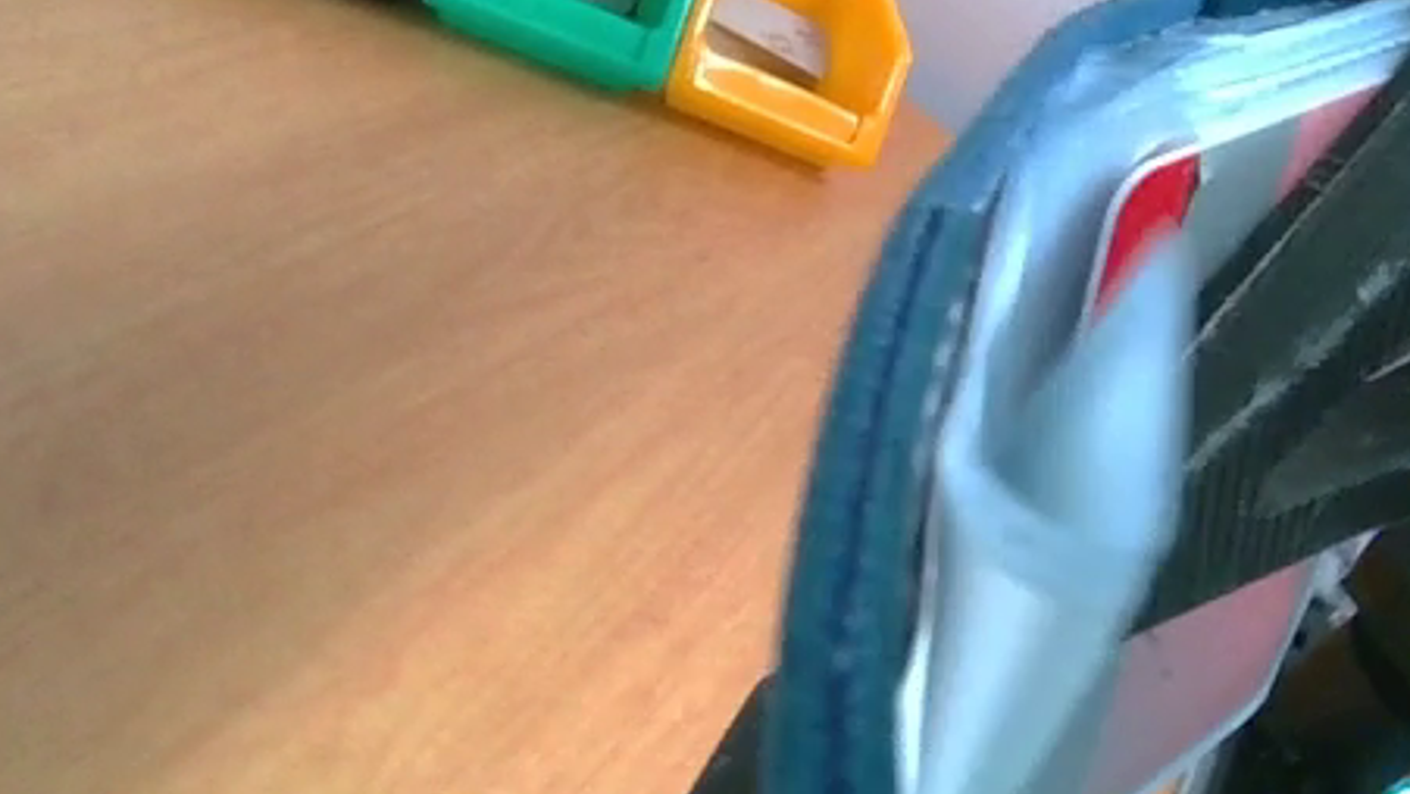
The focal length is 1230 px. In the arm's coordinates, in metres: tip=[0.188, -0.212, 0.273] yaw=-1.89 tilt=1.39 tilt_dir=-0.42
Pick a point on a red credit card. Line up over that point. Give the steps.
Red credit card: pixel (1152, 204)
Spot straight below the gripper: (855, 740)
Gap right in the picture ~ -0.003 m
Gap up in the picture ~ 0.010 m
Picture right, in the arm's axes = (cos(yaw), sin(yaw)) = (cos(-1.89), sin(-1.89)) = (-0.314, -0.949)
Picture up, in the arm's axes = (-sin(yaw), cos(yaw)) = (0.949, -0.314)
Move = gap right * picture right + gap up * picture up = -0.003 * (-0.314, -0.949) + 0.010 * (0.949, -0.314) = (0.010, 0.000) m
Target = tip + move = (0.188, -0.212) + (0.010, 0.000) = (0.198, -0.212) m
Distance to move = sqrt(0.010**2 + 0.000**2) = 0.010 m
Lined up already (within 0.02 m)? 0.010 < 0.02, so yes
